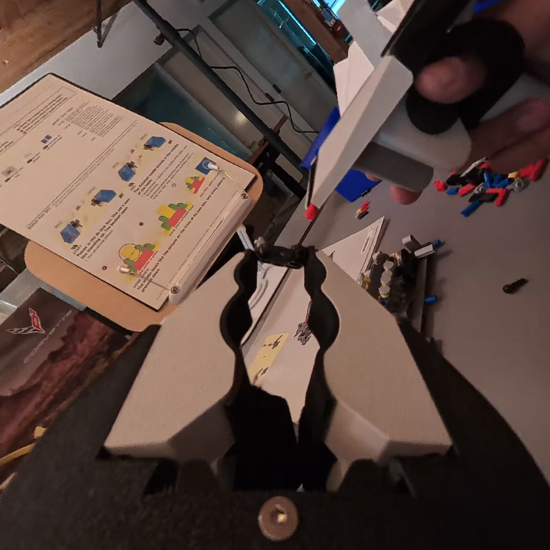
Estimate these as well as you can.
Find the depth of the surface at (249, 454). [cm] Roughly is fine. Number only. 23
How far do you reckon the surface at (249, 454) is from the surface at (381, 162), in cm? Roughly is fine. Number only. 21
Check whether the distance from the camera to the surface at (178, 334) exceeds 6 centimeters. yes
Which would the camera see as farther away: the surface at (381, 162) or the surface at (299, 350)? surface at (299, 350)
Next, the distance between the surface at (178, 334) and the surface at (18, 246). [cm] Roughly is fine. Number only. 483
